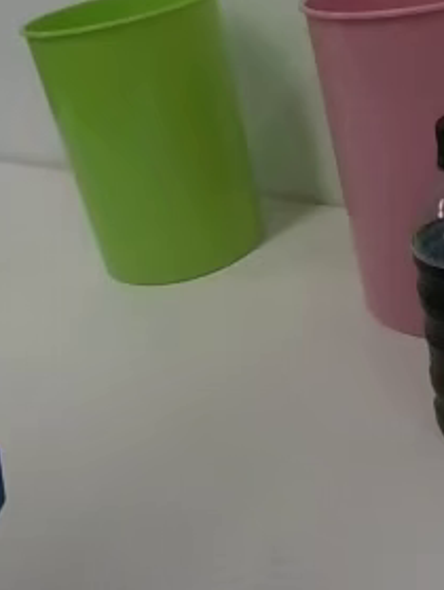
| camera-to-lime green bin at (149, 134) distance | 25 inches |
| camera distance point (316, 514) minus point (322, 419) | -3 inches |
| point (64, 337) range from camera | 26 inches |
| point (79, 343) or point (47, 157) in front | point (79, 343) |
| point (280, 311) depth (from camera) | 25 inches |
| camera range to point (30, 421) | 23 inches |
